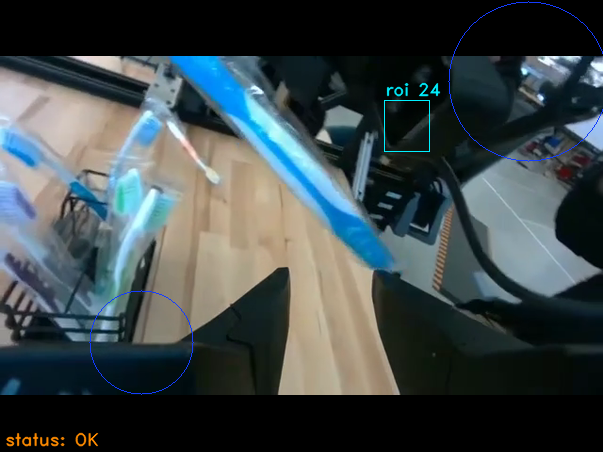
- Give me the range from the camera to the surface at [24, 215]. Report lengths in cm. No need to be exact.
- 18 centimetres.
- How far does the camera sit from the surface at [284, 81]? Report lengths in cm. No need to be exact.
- 15 centimetres.
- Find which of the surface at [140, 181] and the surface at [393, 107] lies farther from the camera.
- The surface at [140, 181].
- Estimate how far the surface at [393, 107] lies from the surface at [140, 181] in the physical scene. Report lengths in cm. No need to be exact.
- 16 centimetres.
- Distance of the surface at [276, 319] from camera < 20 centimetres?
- Yes.
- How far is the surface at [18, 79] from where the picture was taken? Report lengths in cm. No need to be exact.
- 50 centimetres.
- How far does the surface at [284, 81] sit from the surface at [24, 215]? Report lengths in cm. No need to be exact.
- 17 centimetres.
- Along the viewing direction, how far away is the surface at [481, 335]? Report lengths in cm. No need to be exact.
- 6 centimetres.
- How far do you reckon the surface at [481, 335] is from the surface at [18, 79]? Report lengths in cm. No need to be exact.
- 72 centimetres.
